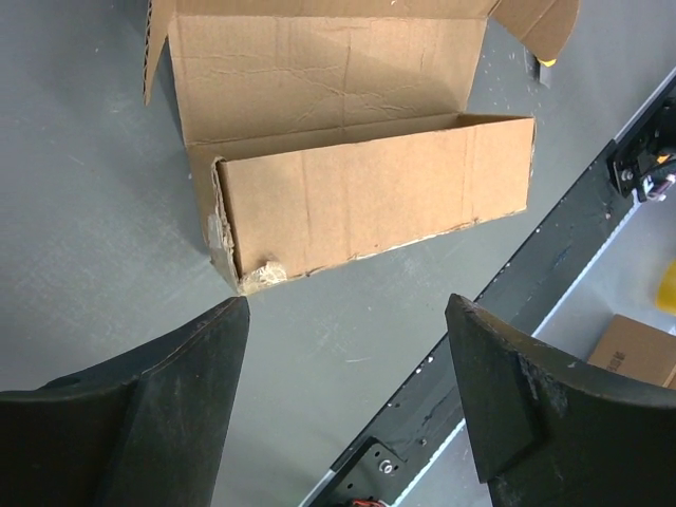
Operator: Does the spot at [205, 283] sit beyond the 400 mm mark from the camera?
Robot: No
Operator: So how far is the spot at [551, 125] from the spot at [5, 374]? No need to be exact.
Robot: Roughly 487 mm
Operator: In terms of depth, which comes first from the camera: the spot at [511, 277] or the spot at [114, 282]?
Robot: The spot at [114, 282]
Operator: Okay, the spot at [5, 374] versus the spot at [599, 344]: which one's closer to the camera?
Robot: The spot at [5, 374]
